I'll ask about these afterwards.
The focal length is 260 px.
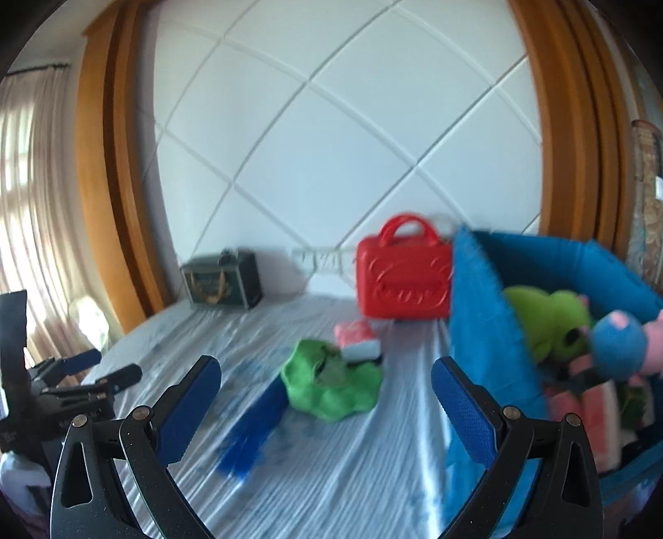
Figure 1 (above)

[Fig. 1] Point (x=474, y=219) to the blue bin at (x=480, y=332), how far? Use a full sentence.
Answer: Measured point to point, point (x=474, y=219) and the blue bin at (x=480, y=332) are 60.3 cm apart.
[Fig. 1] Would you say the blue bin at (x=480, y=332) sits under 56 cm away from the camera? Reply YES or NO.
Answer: YES
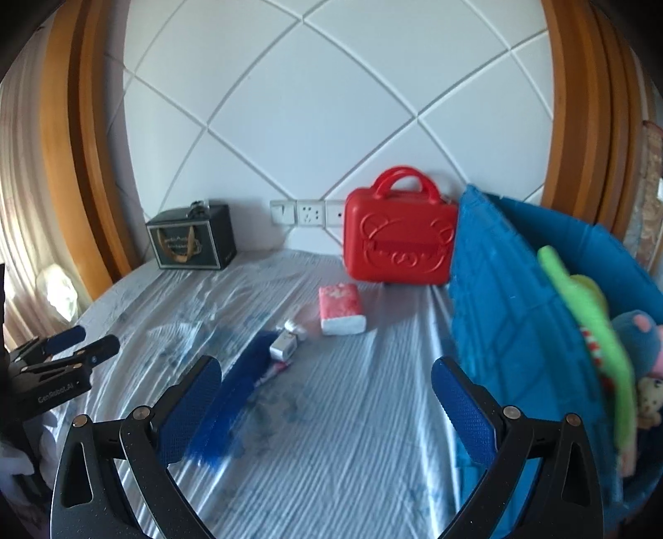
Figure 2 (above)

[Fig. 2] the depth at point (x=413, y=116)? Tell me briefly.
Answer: Point (x=413, y=116) is at a depth of 54.5 cm.
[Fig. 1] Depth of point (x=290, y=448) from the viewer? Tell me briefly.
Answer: The distance between the lens and point (x=290, y=448) is 39.8 cm.
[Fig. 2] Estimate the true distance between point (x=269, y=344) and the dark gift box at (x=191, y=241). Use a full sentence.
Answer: The vector from point (x=269, y=344) to the dark gift box at (x=191, y=241) has a length of 41.9 cm.
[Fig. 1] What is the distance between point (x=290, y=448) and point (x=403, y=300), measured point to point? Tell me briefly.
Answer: From point (x=290, y=448) to point (x=403, y=300) it is 47.2 cm.
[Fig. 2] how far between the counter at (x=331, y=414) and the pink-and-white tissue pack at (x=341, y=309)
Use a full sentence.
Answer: A straight line from the counter at (x=331, y=414) to the pink-and-white tissue pack at (x=341, y=309) would be 21.5 cm long.
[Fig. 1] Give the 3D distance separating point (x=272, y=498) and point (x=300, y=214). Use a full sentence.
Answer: Point (x=300, y=214) lies at a distance from point (x=272, y=498) of about 76.4 cm.
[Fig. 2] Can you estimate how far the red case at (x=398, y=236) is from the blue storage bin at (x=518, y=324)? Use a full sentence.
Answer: The estimated distance from the red case at (x=398, y=236) to the blue storage bin at (x=518, y=324) is 41.5 cm.
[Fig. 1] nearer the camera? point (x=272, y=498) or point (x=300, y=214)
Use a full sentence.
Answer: Between point (x=272, y=498) and point (x=300, y=214), the one closer to the camera is point (x=272, y=498).
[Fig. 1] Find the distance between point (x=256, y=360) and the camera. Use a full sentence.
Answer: As far as I can tell, point (x=256, y=360) is 63.4 cm from the camera.
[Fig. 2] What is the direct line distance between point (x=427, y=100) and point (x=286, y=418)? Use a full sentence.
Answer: In the real scene, point (x=427, y=100) and point (x=286, y=418) are separated by 79.0 cm, point to point.
